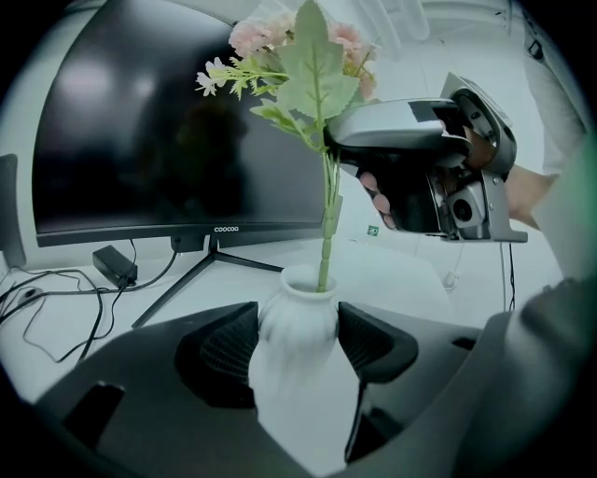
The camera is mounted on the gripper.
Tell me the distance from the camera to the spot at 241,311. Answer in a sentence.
The depth of the spot at 241,311 is 7.1 centimeters.
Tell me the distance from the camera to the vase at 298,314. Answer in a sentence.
The depth of the vase at 298,314 is 7.1 centimeters.
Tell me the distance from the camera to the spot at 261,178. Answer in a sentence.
The depth of the spot at 261,178 is 24.6 centimeters.
